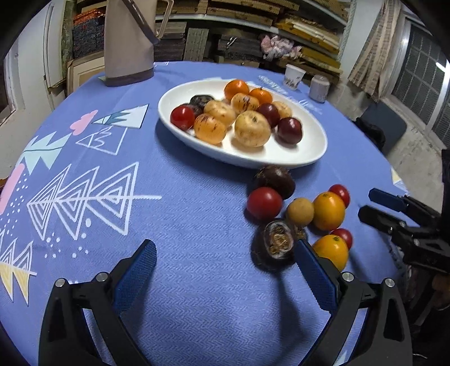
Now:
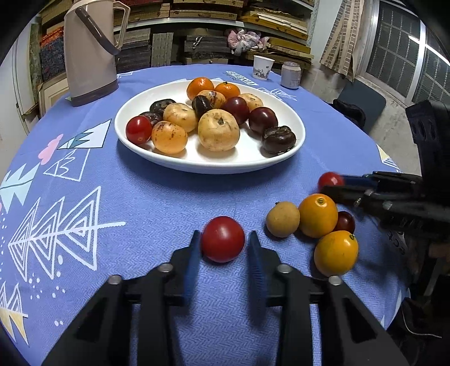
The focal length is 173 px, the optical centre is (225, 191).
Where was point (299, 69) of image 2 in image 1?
[327, 84]
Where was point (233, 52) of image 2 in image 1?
[264, 57]
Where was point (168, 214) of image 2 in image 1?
[202, 195]
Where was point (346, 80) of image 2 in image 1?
[370, 99]
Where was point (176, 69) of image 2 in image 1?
[210, 66]
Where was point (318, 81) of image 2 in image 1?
[344, 97]
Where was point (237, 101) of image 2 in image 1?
[269, 108]
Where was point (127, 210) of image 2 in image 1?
[164, 186]
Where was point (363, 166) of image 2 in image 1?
[371, 184]
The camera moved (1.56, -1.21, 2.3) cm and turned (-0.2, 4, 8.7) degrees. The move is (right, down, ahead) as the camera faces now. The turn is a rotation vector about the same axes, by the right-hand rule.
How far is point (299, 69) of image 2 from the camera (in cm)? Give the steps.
Match in image 1: (327, 84)
Lens distortion: too large to triangulate
Depth ≈ 42.1 cm
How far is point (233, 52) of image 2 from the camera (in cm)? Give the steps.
Match in image 1: (264, 57)
Lens distortion: too large to triangulate
Depth ≈ 107.0 cm
